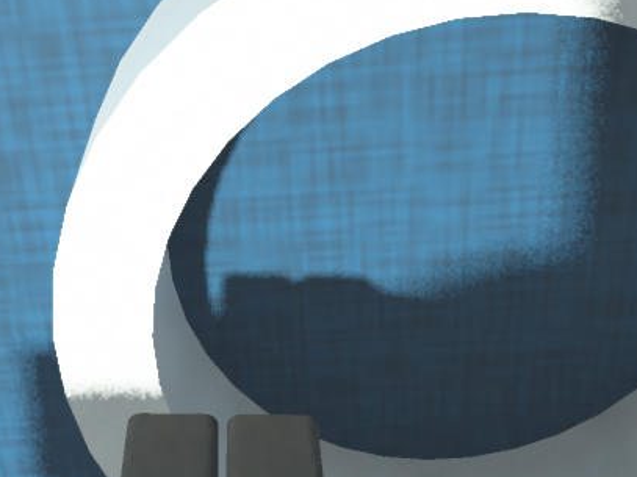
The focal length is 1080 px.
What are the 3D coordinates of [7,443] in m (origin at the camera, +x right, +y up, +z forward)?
(-0.047, -0.031, 0.160)

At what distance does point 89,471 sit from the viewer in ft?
0.535

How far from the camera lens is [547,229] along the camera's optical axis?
147mm

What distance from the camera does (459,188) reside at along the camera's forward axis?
5.64 inches

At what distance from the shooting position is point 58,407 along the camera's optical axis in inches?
6.18

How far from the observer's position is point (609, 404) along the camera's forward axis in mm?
161

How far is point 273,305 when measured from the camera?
15.0cm

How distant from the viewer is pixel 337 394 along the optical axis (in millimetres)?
158

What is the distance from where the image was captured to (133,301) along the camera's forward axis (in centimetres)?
12.1

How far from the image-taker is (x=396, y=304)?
15.1cm
